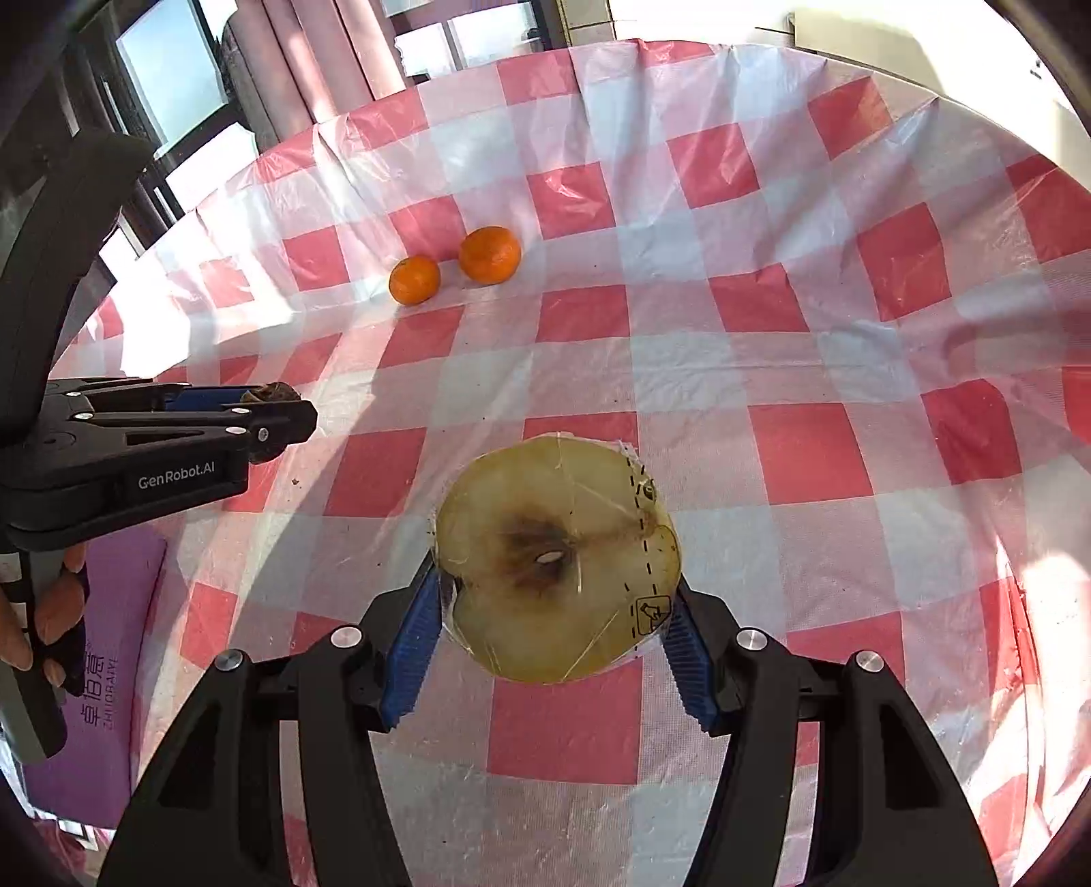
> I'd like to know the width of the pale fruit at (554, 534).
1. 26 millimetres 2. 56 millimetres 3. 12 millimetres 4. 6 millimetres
2
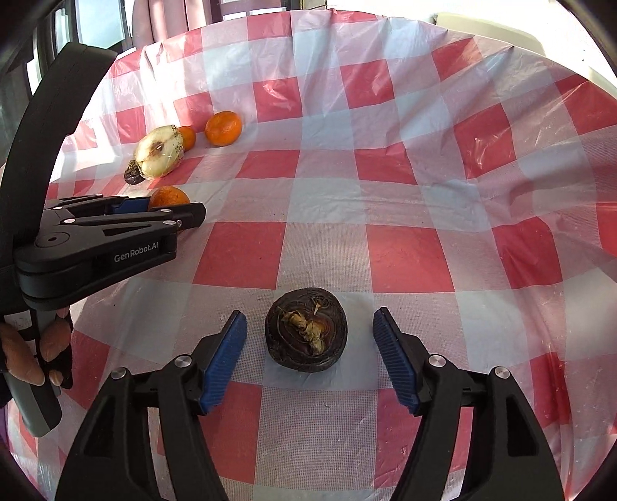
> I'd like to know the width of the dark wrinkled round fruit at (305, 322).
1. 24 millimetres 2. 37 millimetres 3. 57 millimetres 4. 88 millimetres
2
